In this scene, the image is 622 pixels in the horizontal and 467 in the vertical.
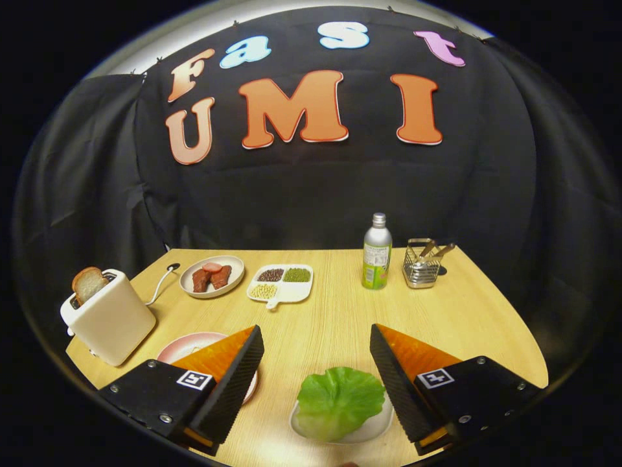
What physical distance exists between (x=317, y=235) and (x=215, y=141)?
607 millimetres

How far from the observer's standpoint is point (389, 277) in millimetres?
516

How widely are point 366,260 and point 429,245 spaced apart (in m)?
0.148

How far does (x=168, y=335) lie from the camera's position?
1.134ft

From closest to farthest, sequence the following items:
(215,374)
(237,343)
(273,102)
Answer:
1. (215,374)
2. (237,343)
3. (273,102)

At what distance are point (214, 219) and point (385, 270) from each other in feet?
2.552

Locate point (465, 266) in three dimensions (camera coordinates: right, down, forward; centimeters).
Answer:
(45.4, 10.8, 50.0)

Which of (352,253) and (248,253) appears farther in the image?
(248,253)

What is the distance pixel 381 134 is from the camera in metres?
0.593

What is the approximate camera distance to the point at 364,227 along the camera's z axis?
0.750m

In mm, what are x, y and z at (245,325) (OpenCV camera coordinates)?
(-142, 220, 397)

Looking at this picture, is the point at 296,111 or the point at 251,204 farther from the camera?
the point at 251,204

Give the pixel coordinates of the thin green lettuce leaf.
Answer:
(340, 401)

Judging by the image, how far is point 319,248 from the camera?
82.9 centimetres

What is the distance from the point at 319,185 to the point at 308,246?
0.278m

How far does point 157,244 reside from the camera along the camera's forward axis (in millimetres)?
993

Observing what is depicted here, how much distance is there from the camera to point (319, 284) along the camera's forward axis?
52.6 centimetres

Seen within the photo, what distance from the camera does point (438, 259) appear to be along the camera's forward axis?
1.340 ft
